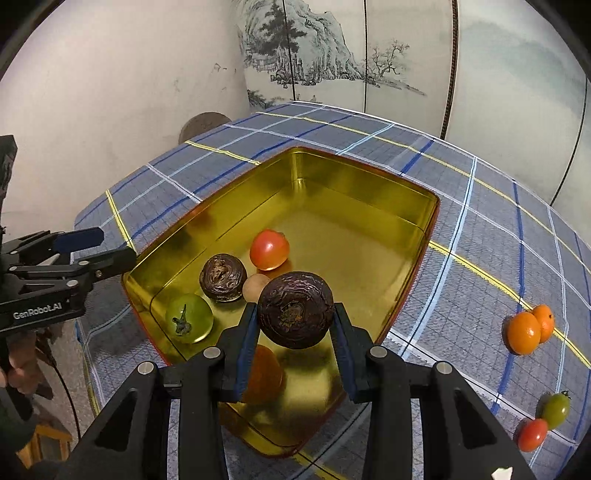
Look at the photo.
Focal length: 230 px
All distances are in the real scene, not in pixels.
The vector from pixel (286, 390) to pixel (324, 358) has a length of 4 centimetres.
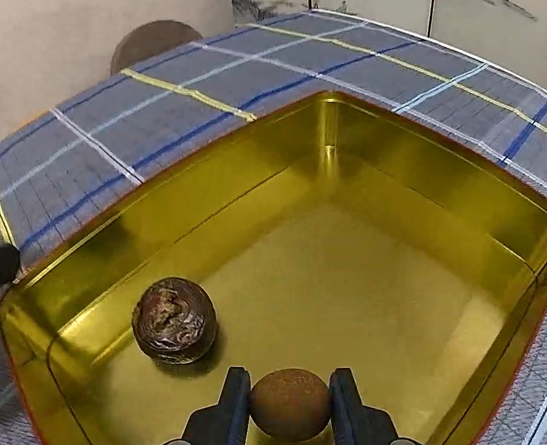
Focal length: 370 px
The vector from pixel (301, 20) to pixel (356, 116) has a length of 42 centimetres.
